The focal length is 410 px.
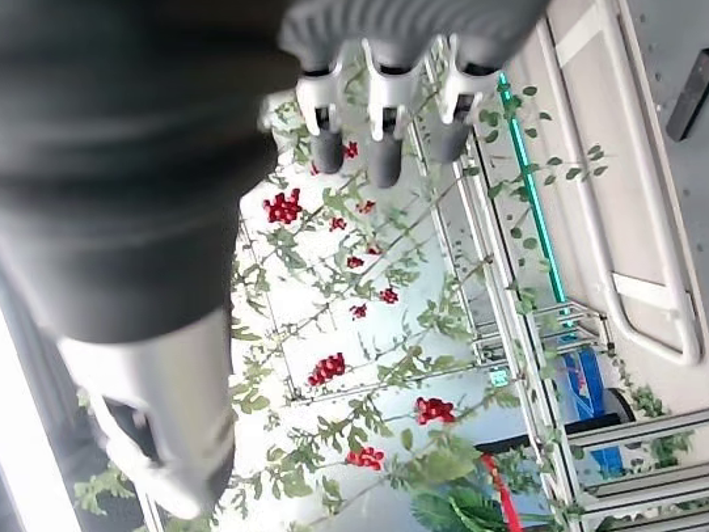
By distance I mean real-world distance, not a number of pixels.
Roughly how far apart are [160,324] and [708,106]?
0.773 metres

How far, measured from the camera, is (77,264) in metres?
0.094

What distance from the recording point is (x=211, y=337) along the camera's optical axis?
129mm

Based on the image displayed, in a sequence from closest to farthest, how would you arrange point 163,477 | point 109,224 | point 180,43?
point 180,43
point 109,224
point 163,477

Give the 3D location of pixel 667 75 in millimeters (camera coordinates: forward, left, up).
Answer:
(693, -496, 303)

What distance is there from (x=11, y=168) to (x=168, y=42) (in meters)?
0.032

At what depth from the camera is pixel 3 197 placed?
0.064 meters

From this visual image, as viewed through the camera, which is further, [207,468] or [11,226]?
[207,468]

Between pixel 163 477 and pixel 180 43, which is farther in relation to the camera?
pixel 163 477

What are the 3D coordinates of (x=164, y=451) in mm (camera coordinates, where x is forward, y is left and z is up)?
(147, 69, -68)

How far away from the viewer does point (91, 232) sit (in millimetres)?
82

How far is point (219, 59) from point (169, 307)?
2.77 inches

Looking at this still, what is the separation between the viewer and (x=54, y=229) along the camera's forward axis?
7.0cm

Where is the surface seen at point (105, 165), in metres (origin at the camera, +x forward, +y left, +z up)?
(0.062, 0.039, 0.016)

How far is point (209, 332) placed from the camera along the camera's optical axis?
4.98 inches

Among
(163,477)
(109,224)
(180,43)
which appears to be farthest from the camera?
(163,477)

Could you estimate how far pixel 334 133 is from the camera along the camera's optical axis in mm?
174

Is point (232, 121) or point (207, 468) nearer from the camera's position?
point (232, 121)

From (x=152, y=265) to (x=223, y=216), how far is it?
21mm

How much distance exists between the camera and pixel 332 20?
0.091 meters

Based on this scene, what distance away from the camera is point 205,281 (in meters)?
0.113

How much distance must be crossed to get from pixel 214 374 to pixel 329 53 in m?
0.108

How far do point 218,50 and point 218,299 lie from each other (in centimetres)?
7.7
